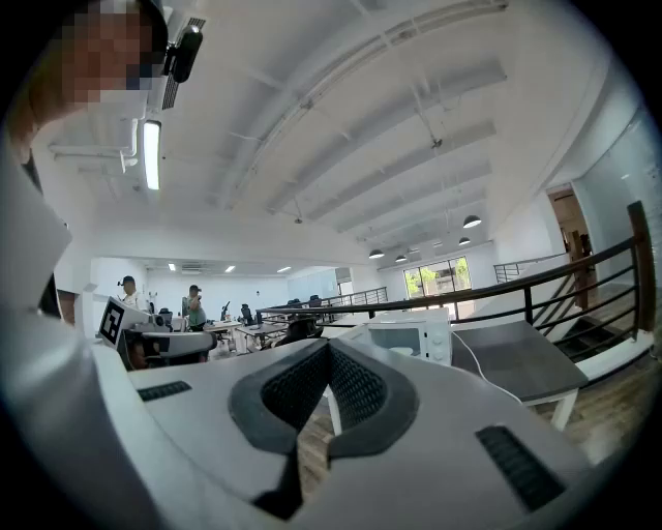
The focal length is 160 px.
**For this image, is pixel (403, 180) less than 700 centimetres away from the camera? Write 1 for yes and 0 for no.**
1

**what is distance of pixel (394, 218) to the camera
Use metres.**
5.79 metres

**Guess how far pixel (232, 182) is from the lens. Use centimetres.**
268 centimetres

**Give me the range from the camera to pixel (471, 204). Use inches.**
171 inches

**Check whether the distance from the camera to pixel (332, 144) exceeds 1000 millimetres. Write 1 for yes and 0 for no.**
1

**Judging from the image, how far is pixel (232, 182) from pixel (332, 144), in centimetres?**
213 centimetres

